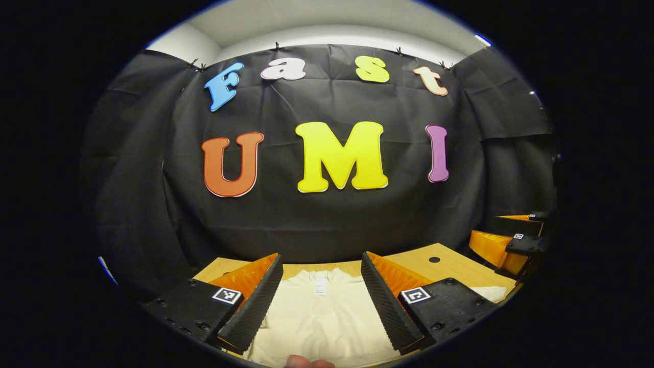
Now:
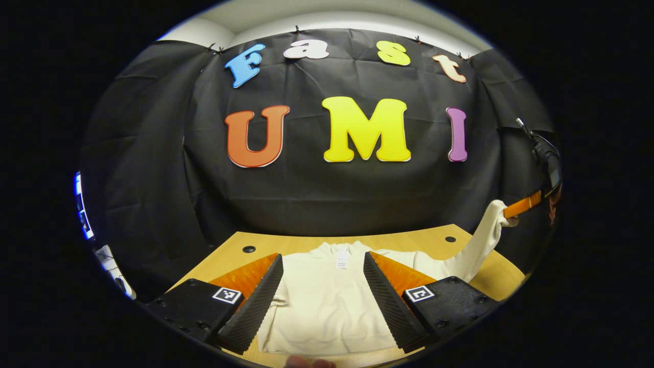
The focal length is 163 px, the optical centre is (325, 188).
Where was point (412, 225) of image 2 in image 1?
[393, 249]
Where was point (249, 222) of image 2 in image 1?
[228, 249]
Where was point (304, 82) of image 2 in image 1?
[279, 106]
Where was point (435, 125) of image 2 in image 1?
[414, 146]
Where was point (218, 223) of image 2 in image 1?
[199, 248]
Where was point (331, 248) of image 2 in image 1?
[310, 275]
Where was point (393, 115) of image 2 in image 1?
[369, 140]
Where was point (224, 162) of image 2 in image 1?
[202, 190]
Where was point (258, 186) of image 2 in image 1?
[234, 215]
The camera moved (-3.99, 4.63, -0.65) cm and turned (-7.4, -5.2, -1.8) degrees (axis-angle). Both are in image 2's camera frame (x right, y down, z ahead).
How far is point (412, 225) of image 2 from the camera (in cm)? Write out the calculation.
Match in image 1: (393, 249)
Lens distortion: too large to triangulate
Depth ≈ 64.3 cm
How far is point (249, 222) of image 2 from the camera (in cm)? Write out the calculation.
Match in image 1: (228, 249)
Lens distortion: too large to triangulate
Depth ≈ 68.8 cm
